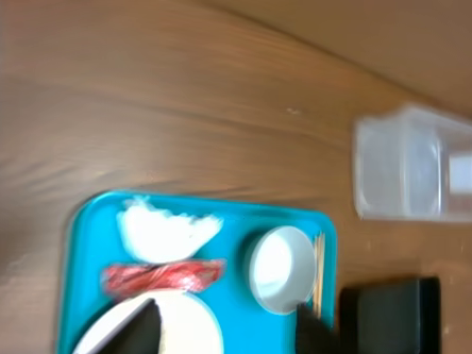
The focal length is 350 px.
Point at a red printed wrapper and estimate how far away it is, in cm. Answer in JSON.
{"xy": [129, 280], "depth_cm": 39.4}
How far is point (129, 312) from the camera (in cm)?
39.2
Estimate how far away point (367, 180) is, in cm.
62.5
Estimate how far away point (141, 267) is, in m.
0.405
